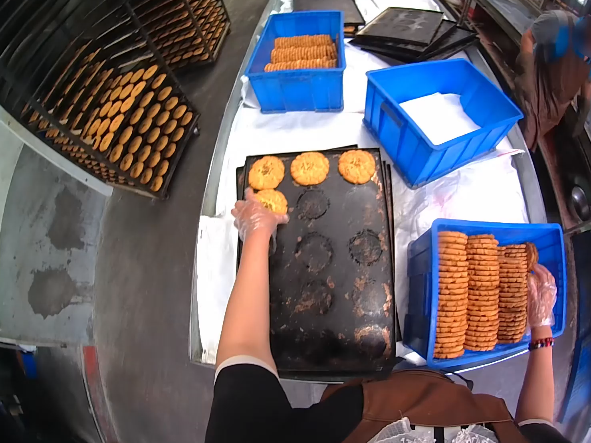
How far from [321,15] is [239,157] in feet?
2.601

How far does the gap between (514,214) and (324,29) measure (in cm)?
118.5

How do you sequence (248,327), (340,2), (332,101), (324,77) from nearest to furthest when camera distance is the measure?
(248,327) < (324,77) < (332,101) < (340,2)

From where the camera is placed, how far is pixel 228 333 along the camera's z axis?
379 mm

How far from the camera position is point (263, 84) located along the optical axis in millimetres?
763

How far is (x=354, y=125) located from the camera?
0.864 m

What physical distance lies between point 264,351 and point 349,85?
0.990 meters

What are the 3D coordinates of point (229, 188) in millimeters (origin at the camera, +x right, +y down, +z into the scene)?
(-220, -108, 792)

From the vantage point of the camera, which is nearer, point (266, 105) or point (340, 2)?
point (266, 105)

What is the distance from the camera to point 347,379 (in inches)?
21.83

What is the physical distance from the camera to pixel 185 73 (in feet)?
5.657

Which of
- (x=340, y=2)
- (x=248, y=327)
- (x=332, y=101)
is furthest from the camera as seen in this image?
(x=340, y=2)

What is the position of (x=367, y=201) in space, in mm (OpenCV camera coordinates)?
(191, -53, 628)

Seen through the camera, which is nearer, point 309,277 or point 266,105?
point 309,277

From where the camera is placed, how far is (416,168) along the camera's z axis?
643 mm

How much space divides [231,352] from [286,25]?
1.273 metres

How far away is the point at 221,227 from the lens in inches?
29.08

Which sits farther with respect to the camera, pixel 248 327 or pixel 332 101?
pixel 332 101

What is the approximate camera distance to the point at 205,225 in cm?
69.2

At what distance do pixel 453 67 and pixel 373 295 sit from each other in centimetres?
90.3

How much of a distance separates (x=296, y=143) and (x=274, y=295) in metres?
0.522

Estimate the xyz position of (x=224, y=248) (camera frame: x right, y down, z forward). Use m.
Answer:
(-0.220, 0.085, 0.740)

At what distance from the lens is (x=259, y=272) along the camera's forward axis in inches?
18.26
